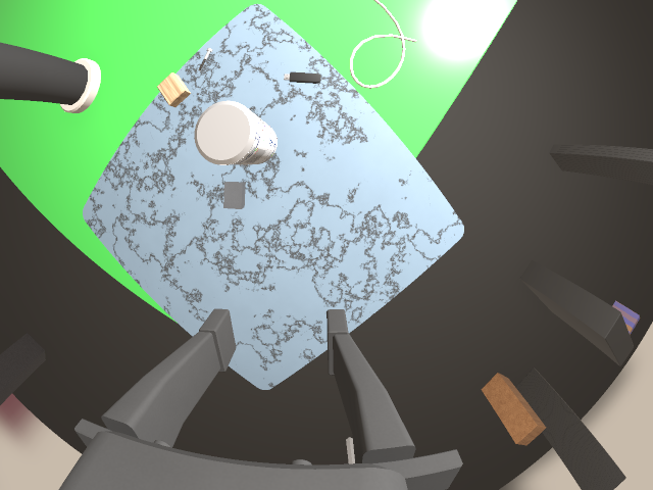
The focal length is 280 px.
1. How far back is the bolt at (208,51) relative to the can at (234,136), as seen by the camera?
The bolt at (208,51) is 8.2 cm farther back.
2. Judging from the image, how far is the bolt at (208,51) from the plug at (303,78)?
roughly 13.4 cm
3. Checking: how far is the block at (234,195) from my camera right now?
About 32.7 cm from the camera.
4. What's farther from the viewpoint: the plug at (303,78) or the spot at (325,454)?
The spot at (325,454) is deeper.
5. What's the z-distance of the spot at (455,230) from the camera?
Approximately 36.8 cm.
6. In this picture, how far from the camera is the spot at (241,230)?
Roughly 35.6 cm from the viewpoint.
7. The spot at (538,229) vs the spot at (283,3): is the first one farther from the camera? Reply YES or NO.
YES
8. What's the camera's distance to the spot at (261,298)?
38.4 cm or so.
